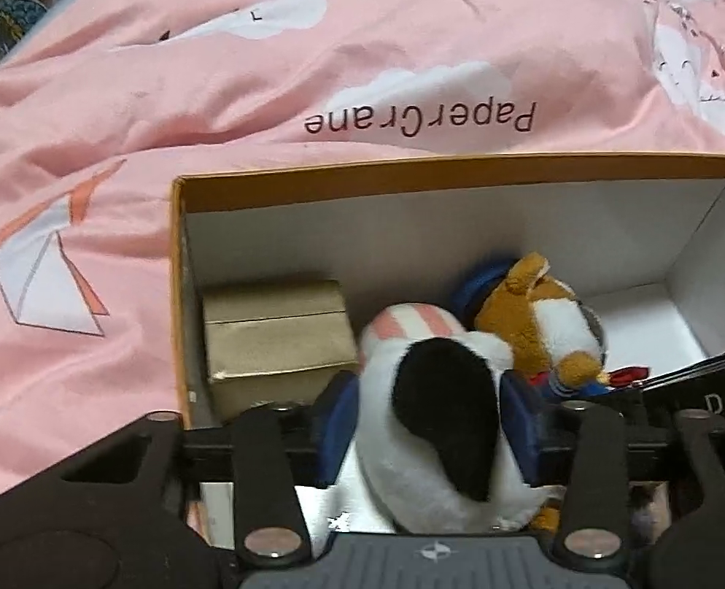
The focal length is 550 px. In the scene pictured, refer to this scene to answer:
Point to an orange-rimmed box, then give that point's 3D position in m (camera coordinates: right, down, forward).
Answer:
(454, 166), at (0.035, -0.050, 0.207)

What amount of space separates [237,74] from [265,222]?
0.721ft

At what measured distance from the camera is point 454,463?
0.542ft

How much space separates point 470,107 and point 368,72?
81 millimetres

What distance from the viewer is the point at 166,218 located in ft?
0.907

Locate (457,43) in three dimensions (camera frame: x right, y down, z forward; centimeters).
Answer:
(7.0, -19.3, 38.3)

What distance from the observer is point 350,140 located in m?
0.373

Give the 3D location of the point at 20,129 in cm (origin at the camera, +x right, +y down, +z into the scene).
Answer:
(-23.8, -10.5, 30.5)

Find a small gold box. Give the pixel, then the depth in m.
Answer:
[276,342], 0.208 m

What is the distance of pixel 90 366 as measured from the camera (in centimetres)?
21.6

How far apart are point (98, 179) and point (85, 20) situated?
0.885 ft

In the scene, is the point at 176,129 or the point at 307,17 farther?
the point at 307,17

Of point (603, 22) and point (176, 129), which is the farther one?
point (603, 22)

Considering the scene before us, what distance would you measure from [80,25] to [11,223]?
0.907 feet

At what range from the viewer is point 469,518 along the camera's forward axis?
0.550 ft

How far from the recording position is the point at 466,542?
63 mm

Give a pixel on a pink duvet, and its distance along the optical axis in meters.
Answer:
(359, 58), 0.390 meters

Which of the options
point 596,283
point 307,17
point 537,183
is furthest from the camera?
point 307,17

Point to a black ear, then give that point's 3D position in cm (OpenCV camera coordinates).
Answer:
(432, 423), at (2.2, 4.1, 16.8)

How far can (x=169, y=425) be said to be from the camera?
0.096 meters

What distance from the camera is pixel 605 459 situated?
7.9 cm
